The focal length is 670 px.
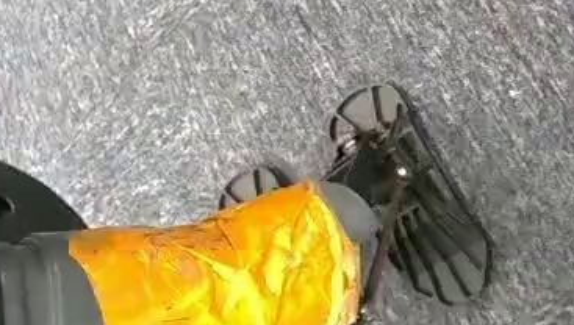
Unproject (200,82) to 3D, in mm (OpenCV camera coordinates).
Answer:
(-108, -105, 869)

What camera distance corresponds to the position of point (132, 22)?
0.935m

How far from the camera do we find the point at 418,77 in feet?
2.272

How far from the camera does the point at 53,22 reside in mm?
1031

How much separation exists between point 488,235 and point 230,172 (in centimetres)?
33.5

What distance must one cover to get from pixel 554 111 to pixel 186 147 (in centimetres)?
47.3

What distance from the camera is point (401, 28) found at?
69.9cm

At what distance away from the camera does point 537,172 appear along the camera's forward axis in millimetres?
630

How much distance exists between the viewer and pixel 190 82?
88.1 centimetres

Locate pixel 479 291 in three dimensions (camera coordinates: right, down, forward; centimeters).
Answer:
(19.4, 12.9, 67.2)

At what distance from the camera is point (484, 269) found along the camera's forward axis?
0.664 m

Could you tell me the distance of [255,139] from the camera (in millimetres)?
826

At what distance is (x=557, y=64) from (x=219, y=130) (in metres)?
0.423

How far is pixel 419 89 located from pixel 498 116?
8.9cm

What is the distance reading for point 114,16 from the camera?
3.128ft

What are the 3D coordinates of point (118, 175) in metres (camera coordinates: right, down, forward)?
(-0.233, 0.016, 0.972)
